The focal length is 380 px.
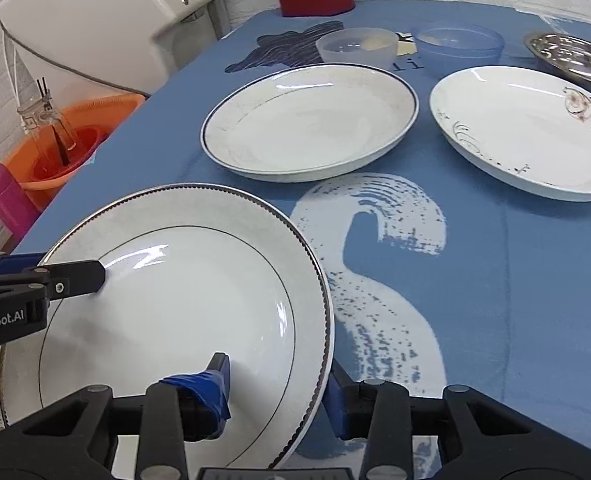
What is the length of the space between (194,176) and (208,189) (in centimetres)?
14.9

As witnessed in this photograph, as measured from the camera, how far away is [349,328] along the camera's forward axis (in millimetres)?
200

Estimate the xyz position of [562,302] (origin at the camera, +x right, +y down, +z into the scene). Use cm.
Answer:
(15.3, 3.2, 17.9)

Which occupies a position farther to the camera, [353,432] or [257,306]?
[257,306]

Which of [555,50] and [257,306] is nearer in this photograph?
[257,306]

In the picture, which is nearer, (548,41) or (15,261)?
(15,261)

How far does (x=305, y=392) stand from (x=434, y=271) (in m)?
0.12

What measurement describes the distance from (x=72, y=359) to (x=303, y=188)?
0.19 m

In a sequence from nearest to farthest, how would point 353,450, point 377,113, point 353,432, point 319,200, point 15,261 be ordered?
point 353,432, point 353,450, point 15,261, point 319,200, point 377,113

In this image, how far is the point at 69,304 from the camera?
0.558ft

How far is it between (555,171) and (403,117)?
5.02 inches

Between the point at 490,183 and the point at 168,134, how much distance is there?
0.32 metres

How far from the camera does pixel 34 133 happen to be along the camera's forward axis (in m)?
0.62

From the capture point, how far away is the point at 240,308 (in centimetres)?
16.6

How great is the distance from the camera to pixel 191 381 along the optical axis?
0.334ft

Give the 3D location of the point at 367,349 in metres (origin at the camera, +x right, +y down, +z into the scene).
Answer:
(0.037, 0.056, 0.189)

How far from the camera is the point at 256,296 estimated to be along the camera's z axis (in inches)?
6.52

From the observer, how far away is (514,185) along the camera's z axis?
8.69 inches

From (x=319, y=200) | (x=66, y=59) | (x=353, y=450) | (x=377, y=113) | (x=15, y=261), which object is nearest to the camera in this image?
(x=353, y=450)

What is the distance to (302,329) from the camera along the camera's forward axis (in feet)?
0.48

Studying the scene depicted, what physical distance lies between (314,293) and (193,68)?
50.4 cm

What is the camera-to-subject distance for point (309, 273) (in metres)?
0.15

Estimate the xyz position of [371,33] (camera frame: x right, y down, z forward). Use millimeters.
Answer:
(90, -241, 399)
